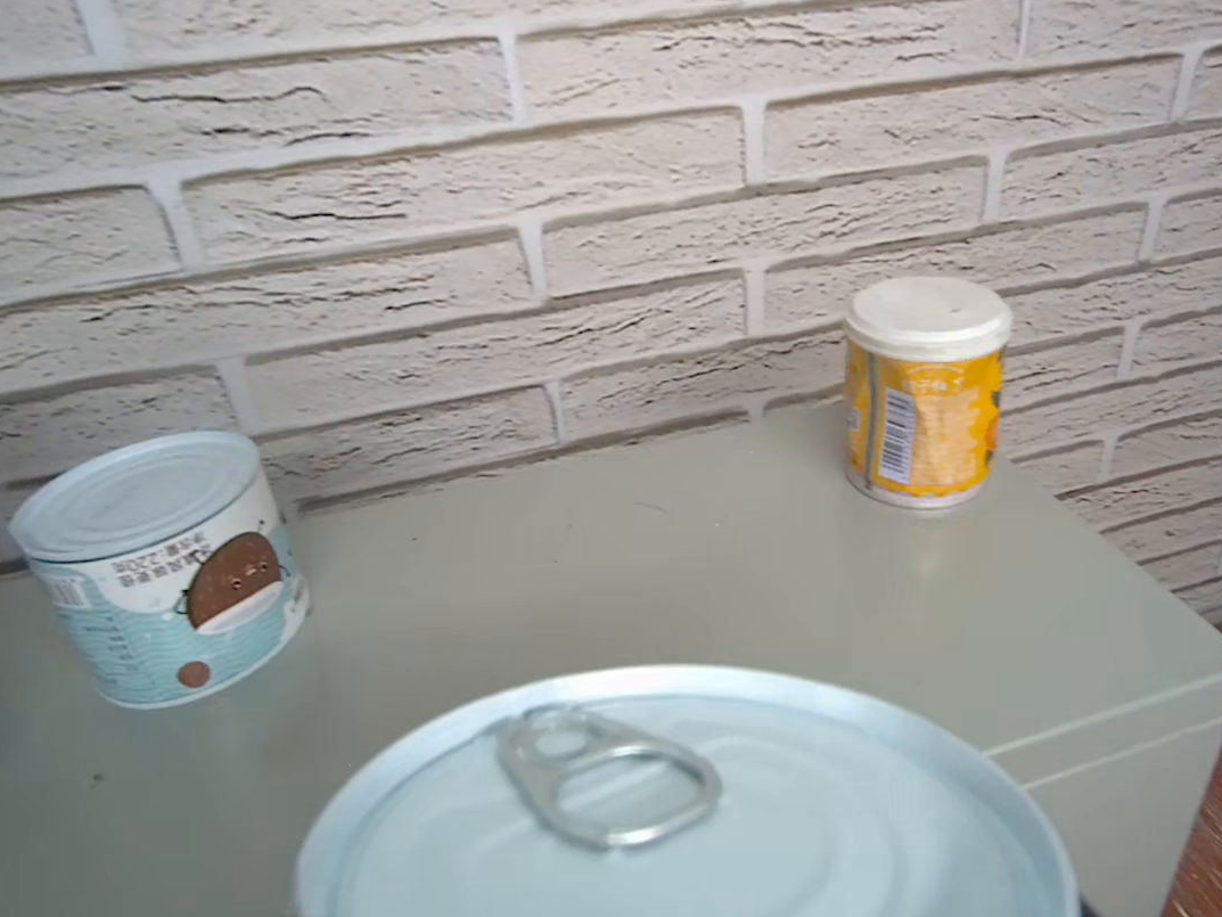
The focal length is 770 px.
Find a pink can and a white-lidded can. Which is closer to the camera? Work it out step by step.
Pink can: pixel (672, 879), depth ~ 8.6 cm
White-lidded can: pixel (155, 538), depth ~ 24.8 cm
Depths: 8.6 < 24.8
Answer: pink can
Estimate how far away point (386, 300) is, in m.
0.445
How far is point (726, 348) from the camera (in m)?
0.520
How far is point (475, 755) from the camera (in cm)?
10.1
